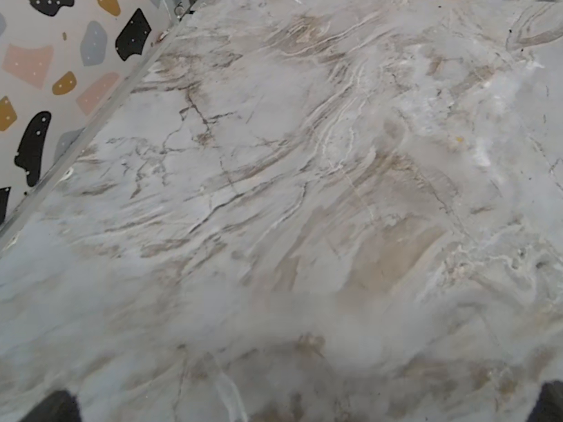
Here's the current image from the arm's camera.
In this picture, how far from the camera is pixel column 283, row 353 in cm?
Pixel column 283, row 353 has a depth from the camera of 21.8 centimeters.
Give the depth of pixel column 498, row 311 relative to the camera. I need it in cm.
The distance between the lens and pixel column 498, row 311 is 21.4 centimeters.
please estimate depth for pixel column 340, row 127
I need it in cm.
The range from the camera to pixel column 340, row 127 is 30.4 centimeters.
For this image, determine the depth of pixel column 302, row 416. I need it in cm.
The distance between the camera and pixel column 302, row 416 comes out to 20.1 centimeters.
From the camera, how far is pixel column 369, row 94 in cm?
The image puts pixel column 369, row 94 at a depth of 32.0 centimeters.
